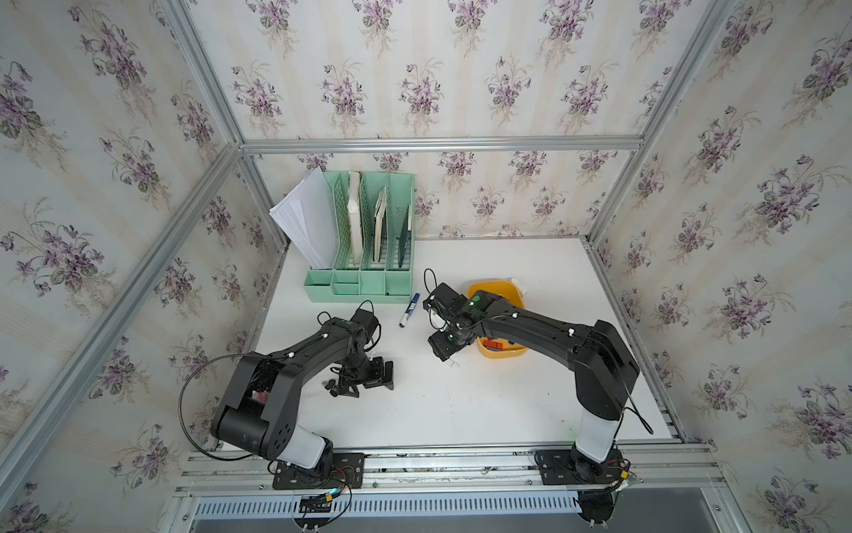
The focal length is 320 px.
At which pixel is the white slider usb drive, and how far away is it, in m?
(424, 397), 0.859 m
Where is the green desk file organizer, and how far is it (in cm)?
(373, 263), 115.0 cm
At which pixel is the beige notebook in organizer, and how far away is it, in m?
(381, 204), 1.030 m
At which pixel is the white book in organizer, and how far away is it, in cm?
(355, 203), 94.5 cm
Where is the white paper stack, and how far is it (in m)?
(308, 214), 0.971 m
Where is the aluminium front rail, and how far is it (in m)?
(681, 466), 0.769 m
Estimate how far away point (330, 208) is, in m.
1.043
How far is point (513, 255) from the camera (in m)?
1.241
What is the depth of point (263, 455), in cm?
42.7
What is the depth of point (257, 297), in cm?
109.7
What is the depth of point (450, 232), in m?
1.261
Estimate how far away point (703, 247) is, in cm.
80.4
